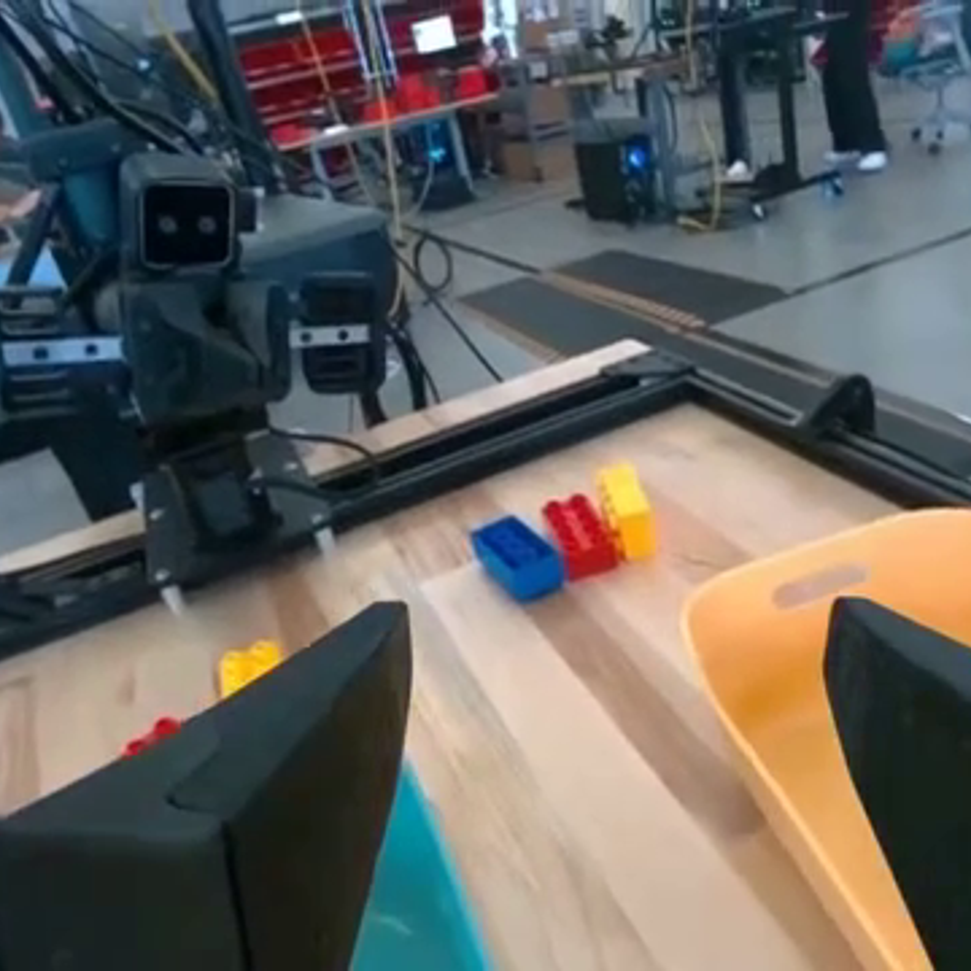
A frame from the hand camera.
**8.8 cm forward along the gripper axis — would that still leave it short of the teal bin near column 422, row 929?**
Yes

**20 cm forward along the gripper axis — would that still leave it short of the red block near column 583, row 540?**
Yes

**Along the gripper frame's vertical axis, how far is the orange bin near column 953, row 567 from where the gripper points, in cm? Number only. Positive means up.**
-10.5

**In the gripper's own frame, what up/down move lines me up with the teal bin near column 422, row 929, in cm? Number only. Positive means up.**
-21.0

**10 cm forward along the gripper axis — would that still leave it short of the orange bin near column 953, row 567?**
Yes

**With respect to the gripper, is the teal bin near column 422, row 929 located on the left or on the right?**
left

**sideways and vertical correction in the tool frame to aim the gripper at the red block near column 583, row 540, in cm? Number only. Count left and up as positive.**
(-1.6, -15.8)

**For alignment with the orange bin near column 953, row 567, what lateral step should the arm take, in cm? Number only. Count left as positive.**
-16.4

